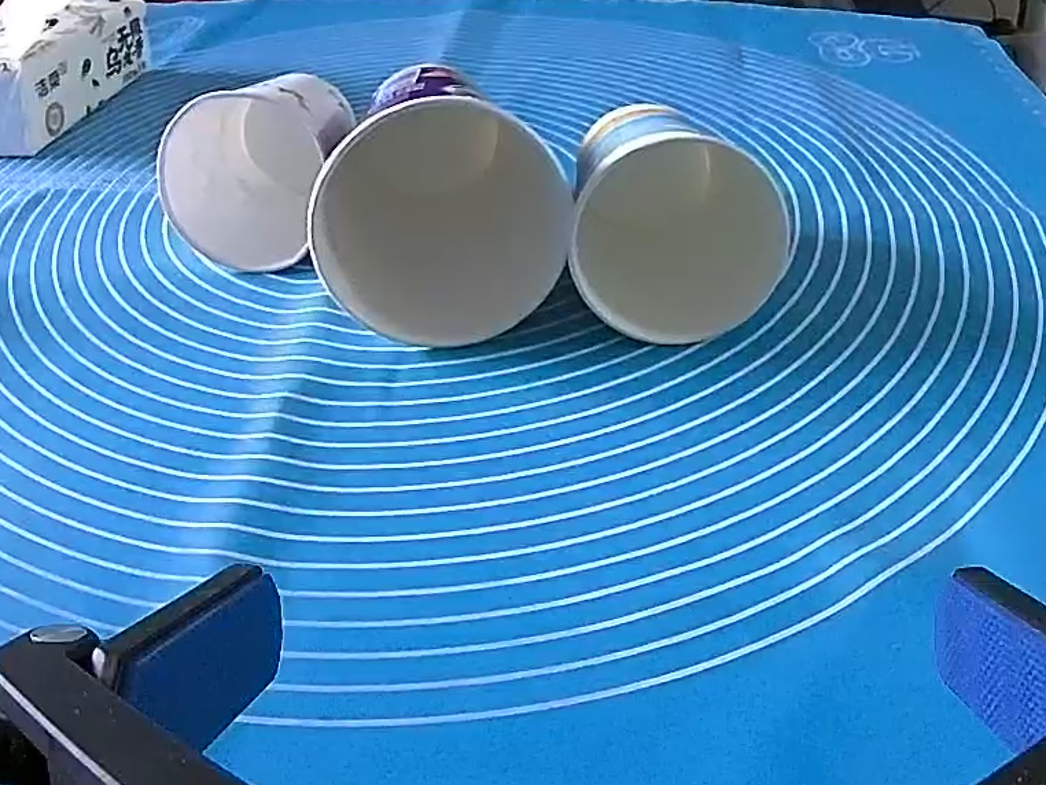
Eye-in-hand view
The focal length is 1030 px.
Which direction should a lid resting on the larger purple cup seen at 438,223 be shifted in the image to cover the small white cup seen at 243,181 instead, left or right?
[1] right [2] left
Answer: [2] left
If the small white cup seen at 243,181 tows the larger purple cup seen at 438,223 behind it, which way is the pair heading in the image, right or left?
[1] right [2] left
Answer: [2] left
